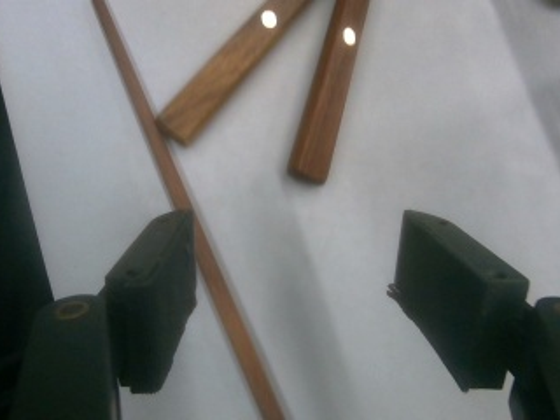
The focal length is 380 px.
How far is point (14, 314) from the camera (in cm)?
19.6
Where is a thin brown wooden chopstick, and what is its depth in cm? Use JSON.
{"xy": [258, 382], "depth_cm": 14.5}
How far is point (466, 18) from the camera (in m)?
0.173
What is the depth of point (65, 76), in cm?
15.3
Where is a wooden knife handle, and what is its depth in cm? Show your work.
Pixel: (310, 161)
Endpoints: (312, 84), (347, 93)
Size in pixels = sqrt((347 - 312)^2 + (93 - 84)^2) = 36 px
True size: about 1.5 cm
Depth = focal length * true size / size in pixels = 380 * 1.5 / 36 = 15.8 cm
